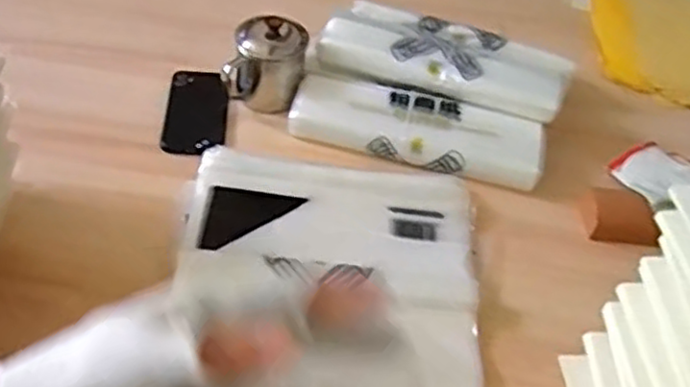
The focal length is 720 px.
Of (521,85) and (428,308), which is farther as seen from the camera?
(521,85)

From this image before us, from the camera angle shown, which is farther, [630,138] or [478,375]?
[630,138]

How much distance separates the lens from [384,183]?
2.704 feet

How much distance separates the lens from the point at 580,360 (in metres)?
0.702

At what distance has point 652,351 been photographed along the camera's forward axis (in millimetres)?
585

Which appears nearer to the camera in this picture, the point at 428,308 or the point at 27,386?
the point at 27,386

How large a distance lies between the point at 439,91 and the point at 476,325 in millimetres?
288

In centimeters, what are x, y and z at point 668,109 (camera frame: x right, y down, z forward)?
(40.8, -10.8, 96.9)

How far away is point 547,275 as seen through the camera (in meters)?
0.777

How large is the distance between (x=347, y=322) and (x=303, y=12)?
0.830 metres

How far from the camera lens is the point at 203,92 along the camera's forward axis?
2.895ft

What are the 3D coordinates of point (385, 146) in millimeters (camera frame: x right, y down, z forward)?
(46, -55, 847)

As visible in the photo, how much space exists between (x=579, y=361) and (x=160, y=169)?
468mm

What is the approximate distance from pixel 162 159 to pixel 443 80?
1.113 ft

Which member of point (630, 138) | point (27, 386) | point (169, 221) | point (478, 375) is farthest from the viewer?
point (630, 138)

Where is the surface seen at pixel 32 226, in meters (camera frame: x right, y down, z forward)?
(-0.316, 0.033, 0.703)

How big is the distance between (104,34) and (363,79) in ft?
1.252

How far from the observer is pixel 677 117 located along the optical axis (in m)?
0.961

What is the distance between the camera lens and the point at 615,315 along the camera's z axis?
65.1 cm

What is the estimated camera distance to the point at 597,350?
0.689 m

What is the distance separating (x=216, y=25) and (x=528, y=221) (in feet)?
1.700

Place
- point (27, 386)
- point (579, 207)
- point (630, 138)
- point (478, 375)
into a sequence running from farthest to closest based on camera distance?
1. point (630, 138)
2. point (579, 207)
3. point (478, 375)
4. point (27, 386)

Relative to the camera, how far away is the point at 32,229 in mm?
702
